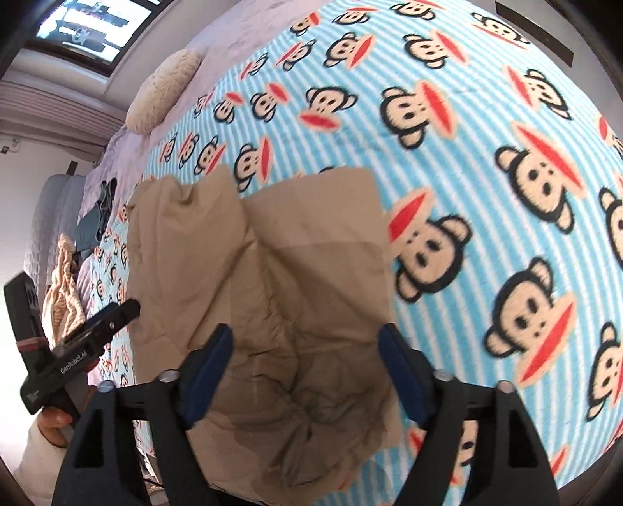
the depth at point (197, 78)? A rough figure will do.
46 centimetres
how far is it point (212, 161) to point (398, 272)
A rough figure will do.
32 centimetres
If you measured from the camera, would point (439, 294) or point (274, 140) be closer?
point (439, 294)
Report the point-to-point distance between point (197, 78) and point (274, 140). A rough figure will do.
49 centimetres
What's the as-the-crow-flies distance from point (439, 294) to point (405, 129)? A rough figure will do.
14 centimetres
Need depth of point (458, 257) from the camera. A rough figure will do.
14 centimetres
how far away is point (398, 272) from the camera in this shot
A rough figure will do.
17 centimetres
